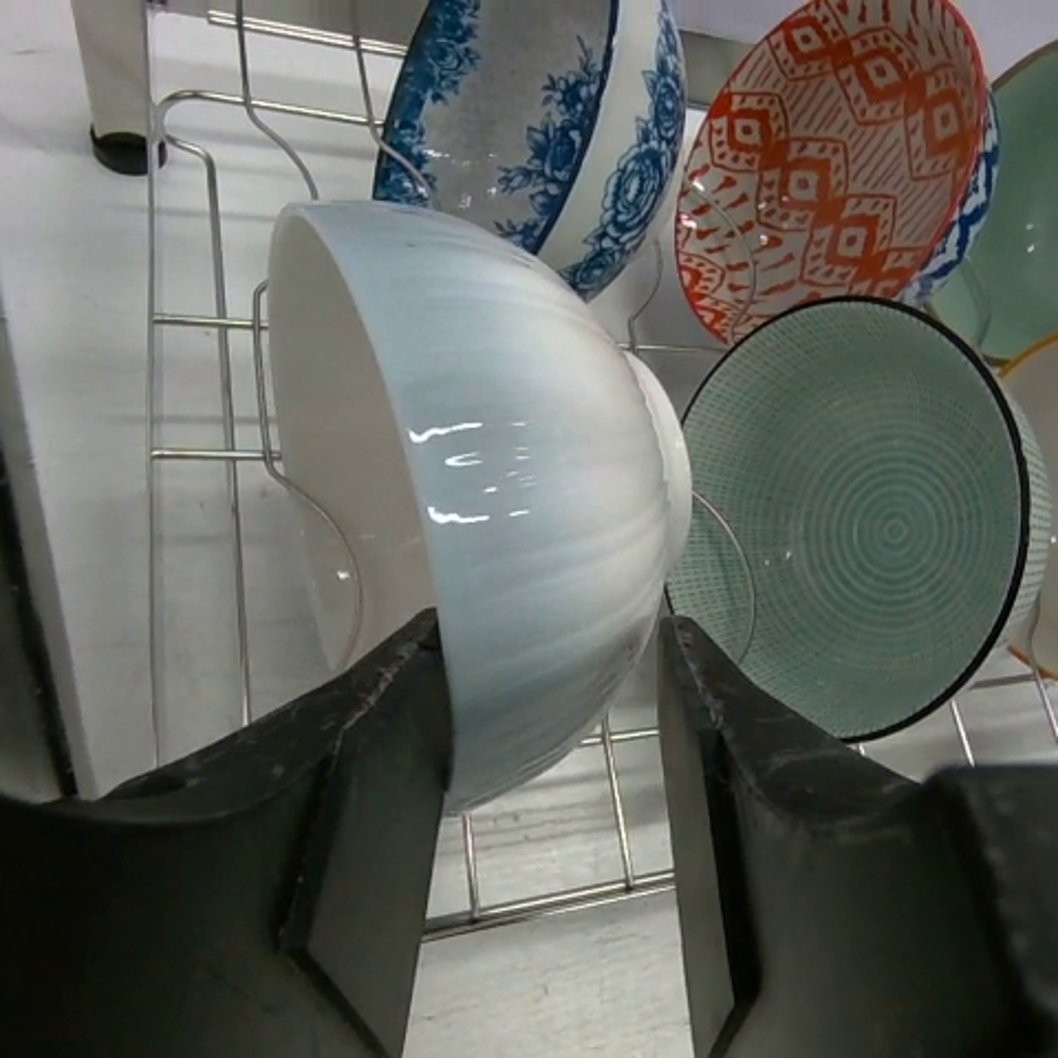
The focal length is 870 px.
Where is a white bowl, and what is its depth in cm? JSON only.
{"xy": [468, 428], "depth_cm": 12.1}
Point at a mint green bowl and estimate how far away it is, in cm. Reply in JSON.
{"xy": [865, 461], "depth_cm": 21.9}
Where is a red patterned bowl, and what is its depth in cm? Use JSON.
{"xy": [836, 148], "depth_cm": 29.0}
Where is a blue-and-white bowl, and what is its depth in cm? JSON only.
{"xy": [538, 111], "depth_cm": 26.0}
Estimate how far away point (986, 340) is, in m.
0.331
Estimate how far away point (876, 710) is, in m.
0.201
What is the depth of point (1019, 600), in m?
0.177
